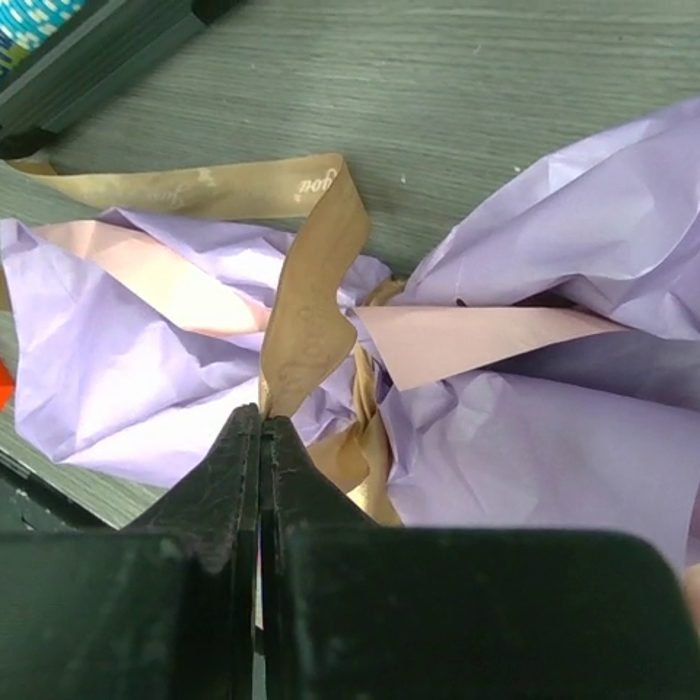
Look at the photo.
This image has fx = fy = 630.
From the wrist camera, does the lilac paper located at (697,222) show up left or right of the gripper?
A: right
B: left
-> A: right
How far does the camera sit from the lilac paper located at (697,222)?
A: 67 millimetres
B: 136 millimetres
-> B: 136 millimetres
